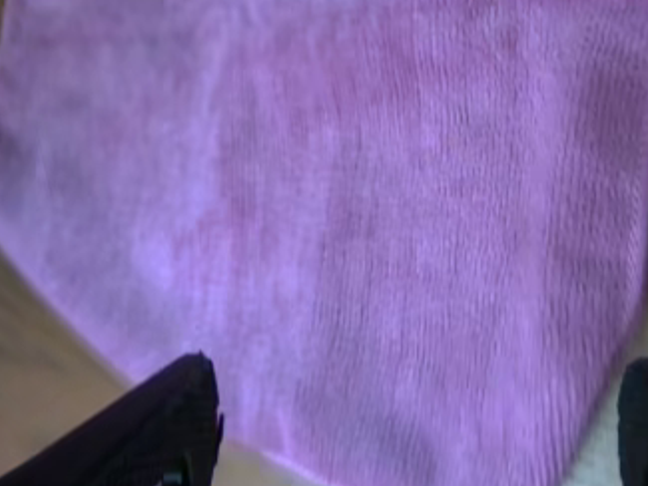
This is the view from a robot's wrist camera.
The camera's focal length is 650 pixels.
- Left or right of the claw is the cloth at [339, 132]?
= left
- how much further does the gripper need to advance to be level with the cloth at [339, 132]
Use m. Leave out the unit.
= 0.12
